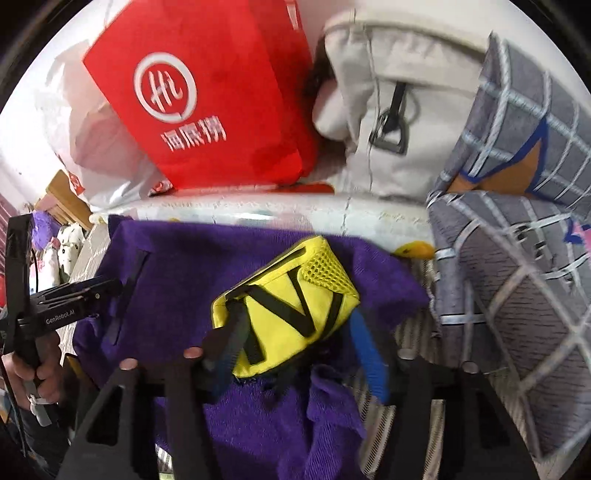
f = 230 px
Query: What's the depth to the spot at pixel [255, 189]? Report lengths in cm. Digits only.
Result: 25.5
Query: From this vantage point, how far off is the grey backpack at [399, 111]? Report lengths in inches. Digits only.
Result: 5.5
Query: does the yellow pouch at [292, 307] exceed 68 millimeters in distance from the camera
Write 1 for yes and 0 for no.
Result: 1
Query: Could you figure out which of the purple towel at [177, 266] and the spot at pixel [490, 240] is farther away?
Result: purple towel at [177, 266]
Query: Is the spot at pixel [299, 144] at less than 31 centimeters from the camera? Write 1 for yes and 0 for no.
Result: 1
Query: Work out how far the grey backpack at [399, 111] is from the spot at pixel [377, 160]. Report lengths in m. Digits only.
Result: 0.050
